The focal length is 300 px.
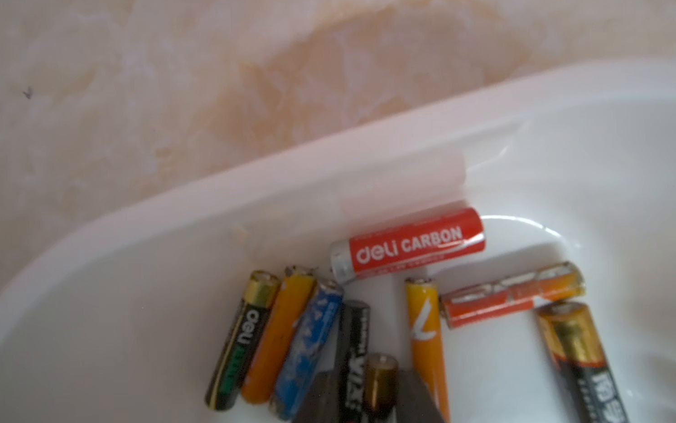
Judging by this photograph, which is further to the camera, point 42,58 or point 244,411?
point 42,58

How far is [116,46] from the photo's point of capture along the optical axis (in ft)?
0.438

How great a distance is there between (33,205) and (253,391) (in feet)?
0.378

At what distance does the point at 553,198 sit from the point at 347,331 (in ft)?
0.265

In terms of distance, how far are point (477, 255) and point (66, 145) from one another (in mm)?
165

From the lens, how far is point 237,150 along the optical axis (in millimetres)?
122

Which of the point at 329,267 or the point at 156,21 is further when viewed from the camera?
the point at 156,21

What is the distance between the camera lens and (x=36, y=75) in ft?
0.455

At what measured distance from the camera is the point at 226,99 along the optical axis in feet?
0.407

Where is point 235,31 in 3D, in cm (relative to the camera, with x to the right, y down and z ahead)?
(-4.0, -6.7, 12.5)

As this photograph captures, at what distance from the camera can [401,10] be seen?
11.5 centimetres

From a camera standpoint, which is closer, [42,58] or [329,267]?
[329,267]

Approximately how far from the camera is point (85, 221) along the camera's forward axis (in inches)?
5.14

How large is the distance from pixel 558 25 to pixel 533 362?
0.112m

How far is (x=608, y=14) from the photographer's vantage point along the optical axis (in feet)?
0.333

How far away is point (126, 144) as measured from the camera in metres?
0.130

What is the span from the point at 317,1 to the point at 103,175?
10.6 centimetres

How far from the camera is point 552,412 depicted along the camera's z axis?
0.312 ft

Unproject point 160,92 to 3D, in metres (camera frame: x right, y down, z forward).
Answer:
(-0.070, -0.044, 0.129)

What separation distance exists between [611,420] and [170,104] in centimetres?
18.1

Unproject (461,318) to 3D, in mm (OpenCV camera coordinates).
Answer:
(40, 32, 94)
